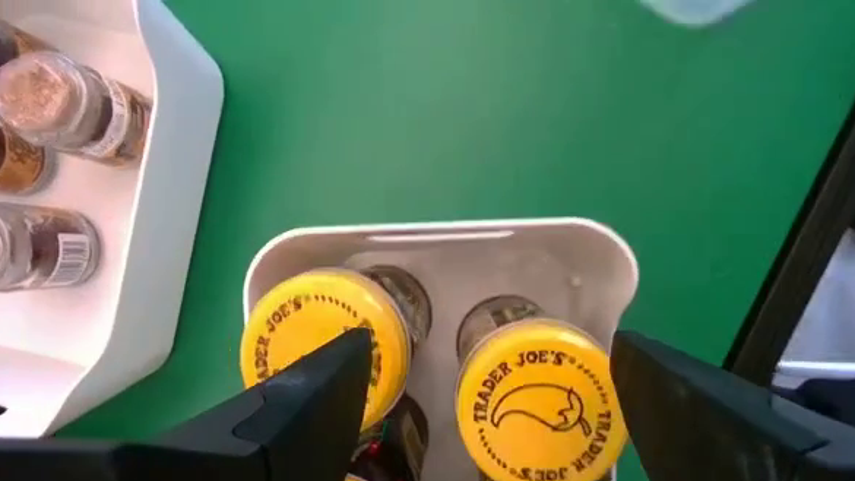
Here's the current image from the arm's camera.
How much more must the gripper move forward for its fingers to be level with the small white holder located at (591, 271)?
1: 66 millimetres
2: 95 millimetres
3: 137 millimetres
2

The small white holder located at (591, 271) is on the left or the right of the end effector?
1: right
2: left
1

